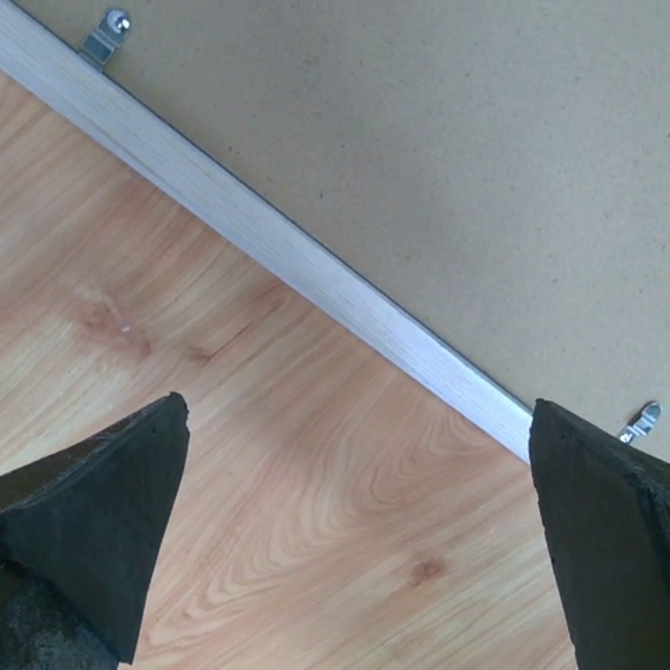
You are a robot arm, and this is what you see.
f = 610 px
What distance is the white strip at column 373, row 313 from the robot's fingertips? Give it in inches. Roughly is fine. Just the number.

3

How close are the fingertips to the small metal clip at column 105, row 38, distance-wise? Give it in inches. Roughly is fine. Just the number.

5

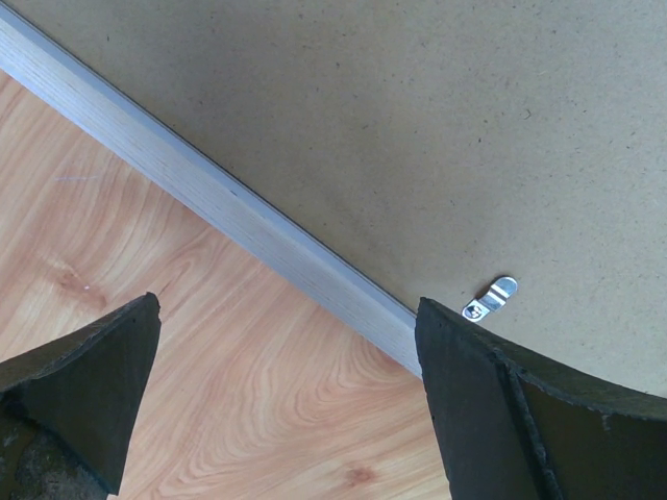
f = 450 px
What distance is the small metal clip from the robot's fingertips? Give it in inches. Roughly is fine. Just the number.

3

